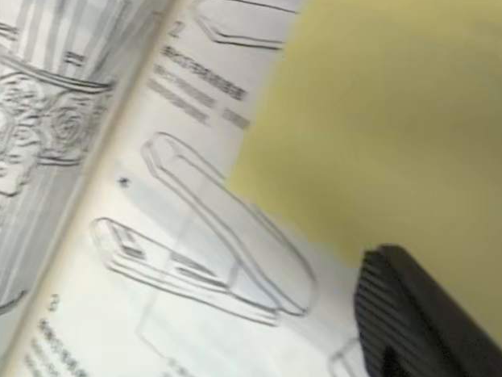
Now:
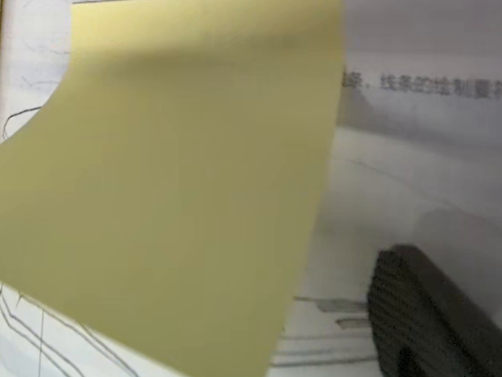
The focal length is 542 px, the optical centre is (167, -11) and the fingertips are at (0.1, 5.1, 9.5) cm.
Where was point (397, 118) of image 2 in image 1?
out of view
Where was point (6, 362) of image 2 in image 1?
[141, 204]
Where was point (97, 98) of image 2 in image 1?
[355, 28]
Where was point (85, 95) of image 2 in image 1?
[335, 24]
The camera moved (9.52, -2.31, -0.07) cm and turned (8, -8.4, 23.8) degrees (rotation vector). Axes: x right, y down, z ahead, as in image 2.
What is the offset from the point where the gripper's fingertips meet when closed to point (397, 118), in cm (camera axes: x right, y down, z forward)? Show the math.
Same point in image 1: out of view, so can't triangulate
Depth: about 10.3 cm
Right of the camera: about 4.4 cm
Down from the camera: about 2.3 cm
Offset = (right, down, depth) - fingertips = (4.4, 2.3, 10.3) - (0.1, 5.1, 9.5) = (4.3, -2.8, 0.8) cm
Would closing now pinch that exact spot? no
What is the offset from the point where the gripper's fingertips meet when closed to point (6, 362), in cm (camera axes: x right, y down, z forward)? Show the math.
Same point in image 1: (141, 204)
Lens distortion: small
With the camera's turn undone = (141, 204) rotated by (-8, 8.4, -23.8) degrees = (333, 274)
Parallax in x = 333 - 6 = 327 px
Pixels from centre = 333 - 167 = 166 px
Depth = (focal length * move right - pixels from centre * move ahead) / parallax = (542 * 9.52 - 166 * (-0.07)) / 327 = (5159.84 - (-11.62)) / 327 = 5171.46 / 327 = 15.8 cm
Right of the camera: about -4.7 cm
Down from the camera: about 10.2 cm
Offset = (right, down, depth) - fingertips = (-4.7, 10.2, 15.8) - (0.1, 5.1, 9.5) = (-4.8, 5.1, 6.3) cm
Would closing now pinch that exact spot? no
